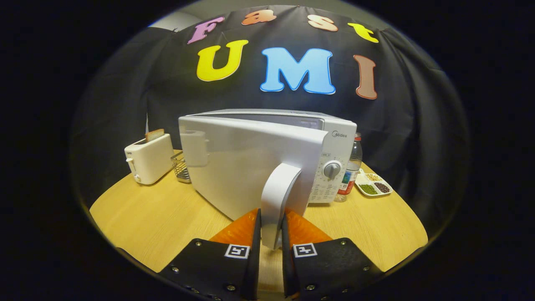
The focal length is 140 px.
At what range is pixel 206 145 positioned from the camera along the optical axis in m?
0.199

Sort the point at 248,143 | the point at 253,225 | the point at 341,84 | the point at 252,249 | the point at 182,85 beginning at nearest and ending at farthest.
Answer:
the point at 252,249 < the point at 253,225 < the point at 248,143 < the point at 341,84 < the point at 182,85

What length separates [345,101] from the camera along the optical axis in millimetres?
517

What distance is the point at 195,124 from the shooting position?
204 millimetres

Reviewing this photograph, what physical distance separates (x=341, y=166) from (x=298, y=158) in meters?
0.194

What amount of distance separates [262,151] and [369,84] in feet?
2.290

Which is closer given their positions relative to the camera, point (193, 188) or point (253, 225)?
point (253, 225)

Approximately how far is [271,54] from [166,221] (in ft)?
2.722

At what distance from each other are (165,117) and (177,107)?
132 millimetres

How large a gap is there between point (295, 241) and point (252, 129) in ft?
0.393

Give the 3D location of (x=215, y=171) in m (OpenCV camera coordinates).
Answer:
(-0.089, 0.029, 0.207)

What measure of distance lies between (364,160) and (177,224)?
815 mm

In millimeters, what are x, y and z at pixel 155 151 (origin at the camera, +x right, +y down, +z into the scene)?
(-431, -17, 370)

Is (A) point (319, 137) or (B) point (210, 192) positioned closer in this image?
(A) point (319, 137)

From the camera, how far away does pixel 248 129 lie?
0.136m

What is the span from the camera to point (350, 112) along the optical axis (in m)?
0.531

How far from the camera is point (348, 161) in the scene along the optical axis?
0.941 feet

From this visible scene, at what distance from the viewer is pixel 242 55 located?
50.6 centimetres

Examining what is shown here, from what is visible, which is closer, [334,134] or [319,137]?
[319,137]

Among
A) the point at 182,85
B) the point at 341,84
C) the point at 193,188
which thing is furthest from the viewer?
the point at 182,85

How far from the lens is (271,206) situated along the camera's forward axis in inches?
4.42

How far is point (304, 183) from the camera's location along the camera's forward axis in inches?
4.74

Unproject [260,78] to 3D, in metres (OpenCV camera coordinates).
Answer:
(-0.052, -0.424, 0.551)
